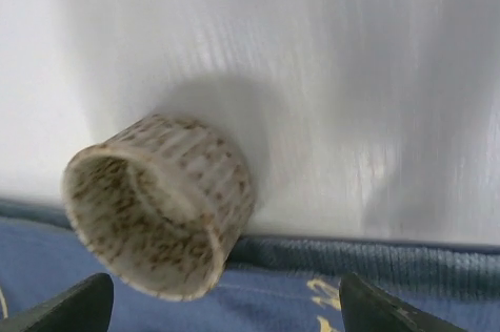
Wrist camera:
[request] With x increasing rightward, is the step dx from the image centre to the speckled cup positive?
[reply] no
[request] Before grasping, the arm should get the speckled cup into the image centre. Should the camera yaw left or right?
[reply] left
